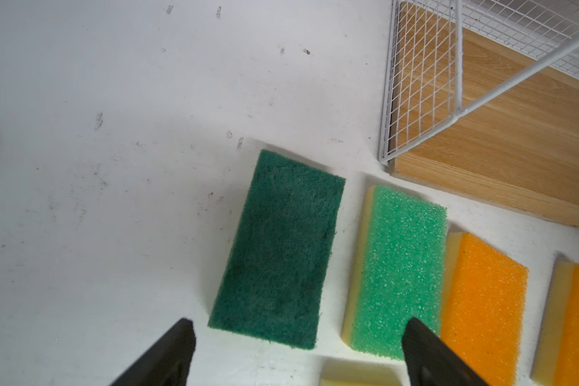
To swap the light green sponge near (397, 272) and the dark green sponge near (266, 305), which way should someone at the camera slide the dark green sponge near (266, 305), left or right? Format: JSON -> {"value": "right"}
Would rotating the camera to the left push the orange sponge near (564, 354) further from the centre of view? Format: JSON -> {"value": "yes"}
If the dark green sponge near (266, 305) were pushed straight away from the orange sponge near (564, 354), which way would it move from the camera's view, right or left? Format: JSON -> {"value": "left"}
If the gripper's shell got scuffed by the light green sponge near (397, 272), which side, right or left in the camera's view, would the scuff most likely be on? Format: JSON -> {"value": "right"}
